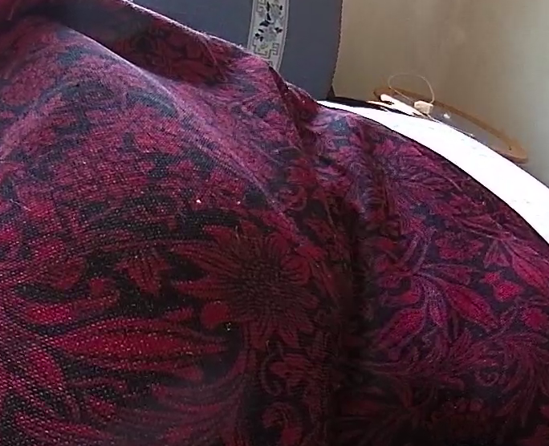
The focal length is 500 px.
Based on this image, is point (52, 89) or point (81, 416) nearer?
point (81, 416)

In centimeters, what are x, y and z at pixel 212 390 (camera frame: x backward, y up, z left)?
(-7.8, -2.8, 1.0)

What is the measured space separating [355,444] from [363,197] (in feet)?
0.23

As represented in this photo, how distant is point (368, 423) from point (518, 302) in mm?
59

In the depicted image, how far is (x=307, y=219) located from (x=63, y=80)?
0.226ft

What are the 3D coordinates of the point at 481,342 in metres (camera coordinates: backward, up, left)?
(-0.125, -0.029, -0.058)

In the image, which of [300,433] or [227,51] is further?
[227,51]

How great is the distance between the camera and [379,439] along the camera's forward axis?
0.12 m

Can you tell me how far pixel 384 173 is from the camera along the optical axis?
0.523 feet

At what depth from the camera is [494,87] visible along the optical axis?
1840 mm

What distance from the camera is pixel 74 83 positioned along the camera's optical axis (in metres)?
0.11

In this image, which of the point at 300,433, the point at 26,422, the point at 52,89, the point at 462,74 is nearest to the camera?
the point at 26,422

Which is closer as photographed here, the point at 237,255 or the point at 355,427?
the point at 237,255

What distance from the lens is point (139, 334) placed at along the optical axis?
0.08m

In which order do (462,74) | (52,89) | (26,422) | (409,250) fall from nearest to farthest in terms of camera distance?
(26,422), (52,89), (409,250), (462,74)

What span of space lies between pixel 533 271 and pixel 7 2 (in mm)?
174

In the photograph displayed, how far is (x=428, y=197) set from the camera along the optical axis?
0.15m

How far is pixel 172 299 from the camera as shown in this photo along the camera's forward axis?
8.2 cm

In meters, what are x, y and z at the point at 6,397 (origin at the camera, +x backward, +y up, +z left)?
(-0.066, -0.026, 0.042)

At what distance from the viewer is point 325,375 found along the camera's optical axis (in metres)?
0.10

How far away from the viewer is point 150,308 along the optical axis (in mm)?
79

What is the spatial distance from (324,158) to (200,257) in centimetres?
7.6

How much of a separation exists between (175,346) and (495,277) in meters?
0.10
